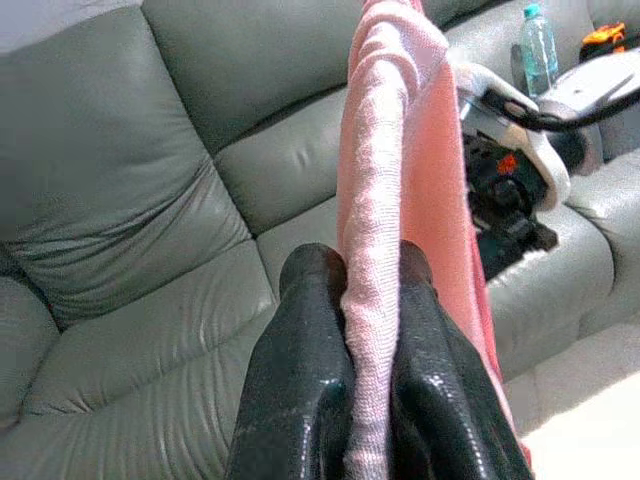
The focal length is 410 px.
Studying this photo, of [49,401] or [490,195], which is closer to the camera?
[490,195]

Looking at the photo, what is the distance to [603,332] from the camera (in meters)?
0.91

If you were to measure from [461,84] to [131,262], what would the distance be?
86.0cm

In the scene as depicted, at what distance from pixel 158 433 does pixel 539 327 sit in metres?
0.64

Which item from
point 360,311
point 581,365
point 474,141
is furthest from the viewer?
point 581,365

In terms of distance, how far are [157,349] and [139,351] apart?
0.130 ft

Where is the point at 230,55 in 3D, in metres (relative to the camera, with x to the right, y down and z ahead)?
(-0.211, -0.414, 0.915)

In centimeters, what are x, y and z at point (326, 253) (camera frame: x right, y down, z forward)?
(0.1, 0.3, 8.6)

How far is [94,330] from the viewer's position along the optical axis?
33.83 inches

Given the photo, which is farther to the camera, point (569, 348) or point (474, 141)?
point (569, 348)

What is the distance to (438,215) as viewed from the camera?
11.7cm

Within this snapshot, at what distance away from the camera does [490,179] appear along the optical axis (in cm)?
23.2

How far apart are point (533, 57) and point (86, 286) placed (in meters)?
1.15

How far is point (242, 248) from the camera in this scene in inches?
37.56

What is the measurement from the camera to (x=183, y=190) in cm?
94.1

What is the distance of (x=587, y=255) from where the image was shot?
0.67 m

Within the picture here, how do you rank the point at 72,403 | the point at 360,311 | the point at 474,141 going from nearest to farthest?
the point at 360,311 → the point at 474,141 → the point at 72,403

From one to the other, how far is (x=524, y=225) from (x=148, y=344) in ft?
2.39

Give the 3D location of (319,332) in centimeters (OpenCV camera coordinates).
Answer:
(-0.1, 1.4, 6.2)

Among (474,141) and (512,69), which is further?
(512,69)

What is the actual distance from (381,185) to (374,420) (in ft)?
0.12

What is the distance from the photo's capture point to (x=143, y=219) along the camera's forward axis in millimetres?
900

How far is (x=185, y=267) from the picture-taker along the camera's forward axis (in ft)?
3.04
